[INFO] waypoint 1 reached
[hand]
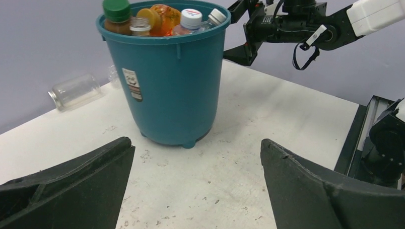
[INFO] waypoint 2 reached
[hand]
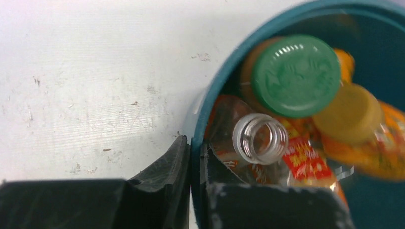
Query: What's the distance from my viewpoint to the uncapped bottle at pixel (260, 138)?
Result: About 13cm
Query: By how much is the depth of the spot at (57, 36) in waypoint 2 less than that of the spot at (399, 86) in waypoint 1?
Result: 25cm
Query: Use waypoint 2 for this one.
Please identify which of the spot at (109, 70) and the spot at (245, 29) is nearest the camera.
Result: The spot at (109, 70)
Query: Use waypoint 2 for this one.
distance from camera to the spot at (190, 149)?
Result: About 12cm
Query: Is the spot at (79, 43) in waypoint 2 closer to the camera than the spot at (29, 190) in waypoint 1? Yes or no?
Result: No
